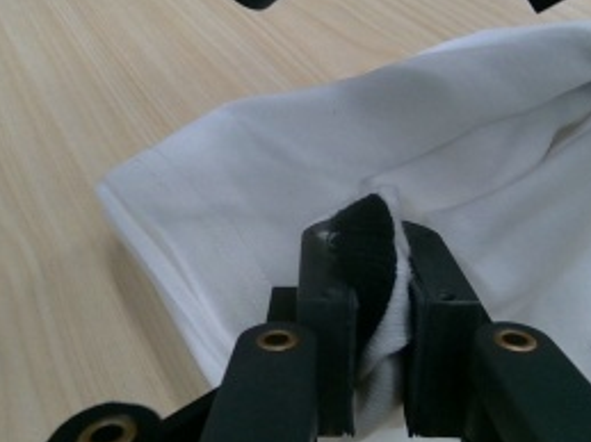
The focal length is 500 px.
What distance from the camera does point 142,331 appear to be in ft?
0.546

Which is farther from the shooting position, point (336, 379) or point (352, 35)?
point (352, 35)

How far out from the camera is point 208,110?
9.10 inches

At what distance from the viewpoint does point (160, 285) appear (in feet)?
0.562

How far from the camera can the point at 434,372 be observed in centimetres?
7.6

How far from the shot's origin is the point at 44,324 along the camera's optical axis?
17.2 cm

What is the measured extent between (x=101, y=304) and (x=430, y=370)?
132mm

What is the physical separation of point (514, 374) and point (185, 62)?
0.234m

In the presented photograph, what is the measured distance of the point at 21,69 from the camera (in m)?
0.264

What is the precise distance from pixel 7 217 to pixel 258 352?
17.4 centimetres

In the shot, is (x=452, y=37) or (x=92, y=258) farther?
(x=452, y=37)

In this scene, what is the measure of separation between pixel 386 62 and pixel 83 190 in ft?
0.497

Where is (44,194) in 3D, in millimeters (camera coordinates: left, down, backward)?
(103, -11, -209)

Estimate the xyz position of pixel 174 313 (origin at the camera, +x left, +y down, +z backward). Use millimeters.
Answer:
(40, 31, -167)

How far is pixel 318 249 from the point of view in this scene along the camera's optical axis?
0.093m

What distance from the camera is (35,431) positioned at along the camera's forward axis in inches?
5.93

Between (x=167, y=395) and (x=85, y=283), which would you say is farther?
(x=85, y=283)

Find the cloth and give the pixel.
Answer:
(475, 101)
